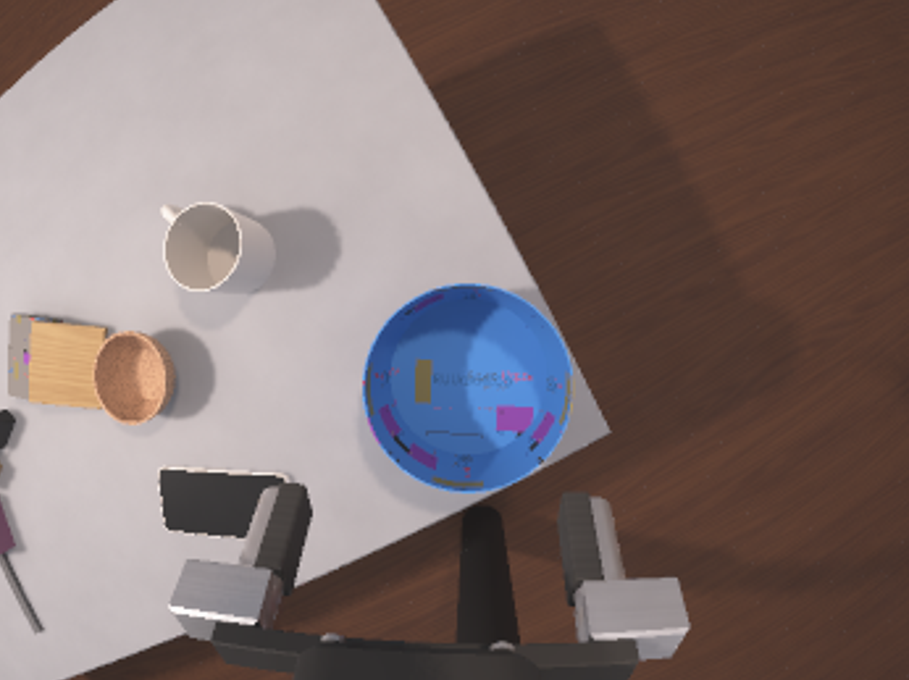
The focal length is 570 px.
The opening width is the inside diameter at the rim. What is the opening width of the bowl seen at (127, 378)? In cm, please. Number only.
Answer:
8
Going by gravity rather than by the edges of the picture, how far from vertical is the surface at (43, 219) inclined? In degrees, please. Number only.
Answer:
90
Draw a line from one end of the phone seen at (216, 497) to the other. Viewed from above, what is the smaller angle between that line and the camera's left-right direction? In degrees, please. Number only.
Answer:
0
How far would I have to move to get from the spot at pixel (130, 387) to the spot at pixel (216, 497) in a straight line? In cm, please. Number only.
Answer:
14
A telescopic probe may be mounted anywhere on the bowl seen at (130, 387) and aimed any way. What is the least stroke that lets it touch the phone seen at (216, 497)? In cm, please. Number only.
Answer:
6
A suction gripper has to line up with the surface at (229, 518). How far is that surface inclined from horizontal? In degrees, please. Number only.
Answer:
0
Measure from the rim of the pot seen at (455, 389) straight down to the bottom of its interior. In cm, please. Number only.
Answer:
9
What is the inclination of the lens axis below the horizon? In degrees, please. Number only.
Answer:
87
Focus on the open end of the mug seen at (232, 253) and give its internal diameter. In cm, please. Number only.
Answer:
7
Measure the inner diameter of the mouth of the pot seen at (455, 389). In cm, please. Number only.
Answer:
15
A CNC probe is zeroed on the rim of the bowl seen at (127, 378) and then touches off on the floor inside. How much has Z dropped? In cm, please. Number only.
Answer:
4
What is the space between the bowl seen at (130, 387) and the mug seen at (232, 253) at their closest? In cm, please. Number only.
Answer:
7
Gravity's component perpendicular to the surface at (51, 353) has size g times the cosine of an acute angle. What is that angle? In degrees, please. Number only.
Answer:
23
